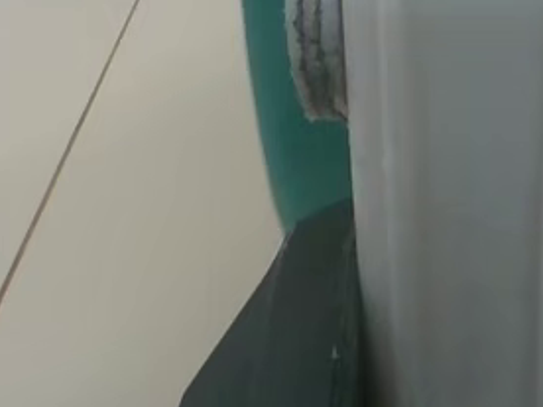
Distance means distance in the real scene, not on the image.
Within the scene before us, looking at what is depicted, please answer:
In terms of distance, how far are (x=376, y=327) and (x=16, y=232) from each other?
1.254 ft

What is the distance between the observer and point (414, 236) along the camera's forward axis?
6.5 cm

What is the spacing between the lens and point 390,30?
0.062m

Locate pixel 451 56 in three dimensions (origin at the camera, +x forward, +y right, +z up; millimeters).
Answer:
(61, 15, 12)

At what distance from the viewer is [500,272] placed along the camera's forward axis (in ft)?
0.209

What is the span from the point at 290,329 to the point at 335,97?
0.070 feet

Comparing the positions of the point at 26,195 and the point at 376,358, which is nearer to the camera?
the point at 376,358

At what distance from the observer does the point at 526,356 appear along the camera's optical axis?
0.065 metres

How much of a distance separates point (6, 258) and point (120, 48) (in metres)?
0.201

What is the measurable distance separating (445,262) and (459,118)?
0.012 m

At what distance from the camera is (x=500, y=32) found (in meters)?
0.060

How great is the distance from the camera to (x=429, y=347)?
0.067m

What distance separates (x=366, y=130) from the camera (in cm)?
6.6

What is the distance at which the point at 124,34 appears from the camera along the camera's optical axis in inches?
22.61

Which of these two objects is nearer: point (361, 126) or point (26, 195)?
point (361, 126)

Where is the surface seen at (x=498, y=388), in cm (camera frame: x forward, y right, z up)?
(6.6, 2.0, -1.6)

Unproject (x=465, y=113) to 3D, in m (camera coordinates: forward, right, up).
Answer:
(0.062, 0.016, 0.007)

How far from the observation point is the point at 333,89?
2.76 inches
